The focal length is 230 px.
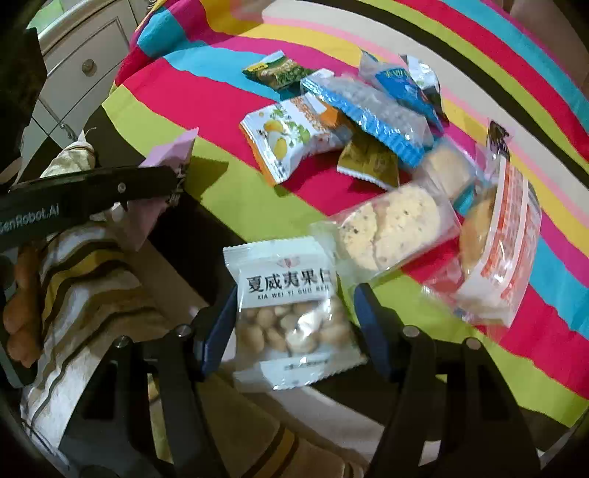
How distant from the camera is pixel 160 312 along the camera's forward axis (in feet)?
0.380

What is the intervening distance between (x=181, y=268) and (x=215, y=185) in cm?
6.0

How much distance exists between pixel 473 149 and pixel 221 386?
0.277 meters

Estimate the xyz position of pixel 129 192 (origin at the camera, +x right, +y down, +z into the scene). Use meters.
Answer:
(-0.088, -0.019, 0.093)

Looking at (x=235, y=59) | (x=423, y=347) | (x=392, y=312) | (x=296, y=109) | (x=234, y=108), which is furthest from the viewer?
(x=235, y=59)

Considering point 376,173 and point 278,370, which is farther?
point 376,173

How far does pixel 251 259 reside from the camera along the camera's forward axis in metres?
0.117

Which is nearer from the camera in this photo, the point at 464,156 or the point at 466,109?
the point at 464,156

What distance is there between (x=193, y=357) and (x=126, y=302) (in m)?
0.067

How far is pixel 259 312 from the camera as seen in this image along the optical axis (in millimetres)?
100

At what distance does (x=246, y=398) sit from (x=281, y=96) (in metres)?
0.227

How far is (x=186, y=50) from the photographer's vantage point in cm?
22.2

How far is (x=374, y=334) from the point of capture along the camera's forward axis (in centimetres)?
7.6

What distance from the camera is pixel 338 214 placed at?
13.1cm

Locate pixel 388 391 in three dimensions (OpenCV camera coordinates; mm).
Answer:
(53, 95, 101)

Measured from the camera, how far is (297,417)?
96mm

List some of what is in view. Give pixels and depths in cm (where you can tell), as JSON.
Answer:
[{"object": "pink packet", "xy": [173, 151], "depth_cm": 12.0}, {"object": "bread bag", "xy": [497, 257]}]

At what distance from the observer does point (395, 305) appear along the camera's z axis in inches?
4.70
